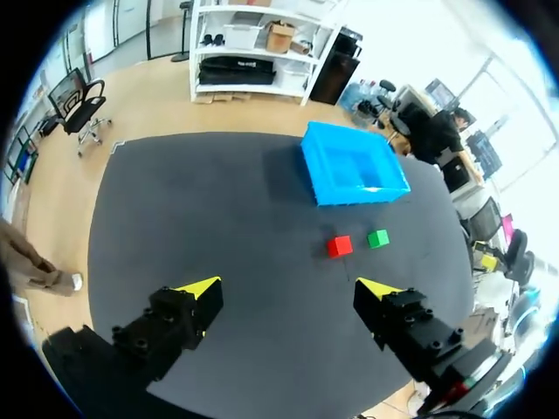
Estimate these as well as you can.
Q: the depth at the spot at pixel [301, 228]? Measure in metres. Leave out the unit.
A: 0.320
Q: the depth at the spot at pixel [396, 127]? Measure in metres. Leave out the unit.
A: 1.478
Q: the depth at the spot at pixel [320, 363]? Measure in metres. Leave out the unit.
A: 0.229
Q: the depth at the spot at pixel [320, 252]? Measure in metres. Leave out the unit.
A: 0.311
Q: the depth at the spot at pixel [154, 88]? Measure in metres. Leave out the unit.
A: 1.266
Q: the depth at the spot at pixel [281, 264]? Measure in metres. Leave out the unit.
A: 0.285
